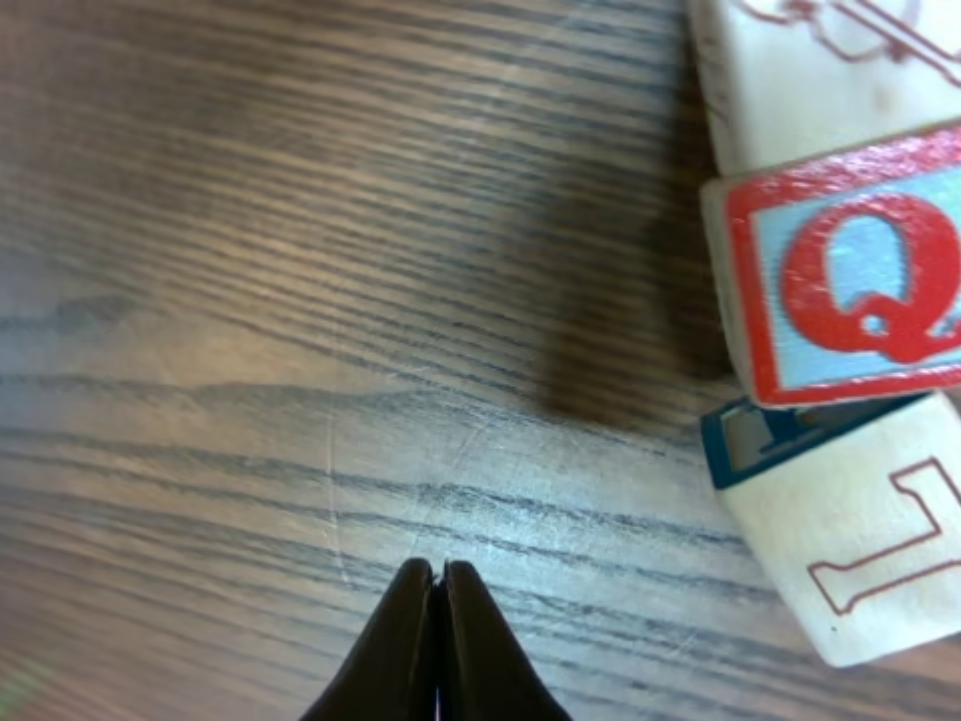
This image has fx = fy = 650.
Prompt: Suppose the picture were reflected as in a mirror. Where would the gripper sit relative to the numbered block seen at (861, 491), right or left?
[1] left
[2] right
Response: [2]

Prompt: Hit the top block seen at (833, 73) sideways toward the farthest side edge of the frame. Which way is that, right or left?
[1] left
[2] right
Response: [1]

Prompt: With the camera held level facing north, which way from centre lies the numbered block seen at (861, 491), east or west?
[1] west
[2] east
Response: [2]

